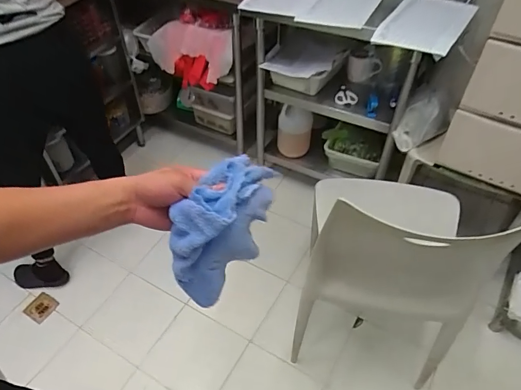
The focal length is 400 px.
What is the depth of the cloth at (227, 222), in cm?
48.7
